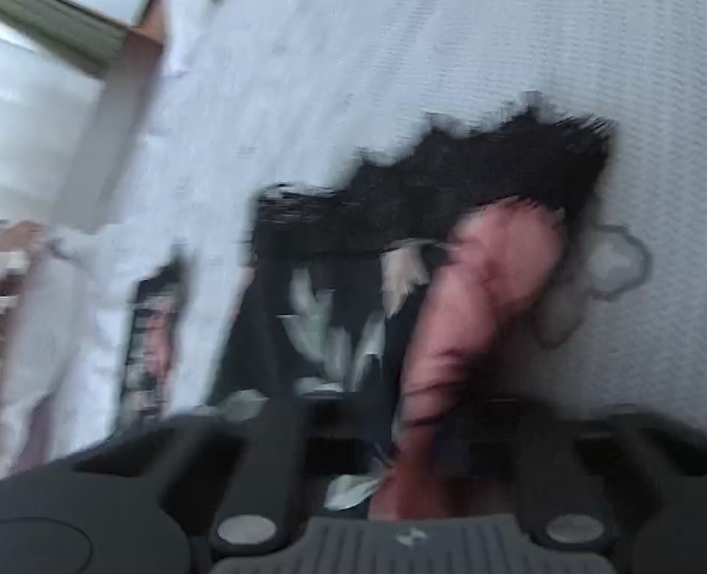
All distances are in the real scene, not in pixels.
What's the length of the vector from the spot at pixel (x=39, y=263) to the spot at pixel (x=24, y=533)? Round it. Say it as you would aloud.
one hundred twelve centimetres
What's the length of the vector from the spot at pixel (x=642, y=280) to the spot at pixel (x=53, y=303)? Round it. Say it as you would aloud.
one hundred thirteen centimetres
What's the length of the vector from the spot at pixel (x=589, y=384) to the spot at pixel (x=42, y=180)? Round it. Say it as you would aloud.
one hundred sixty-one centimetres
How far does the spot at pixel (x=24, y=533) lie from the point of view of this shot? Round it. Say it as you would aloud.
five centimetres
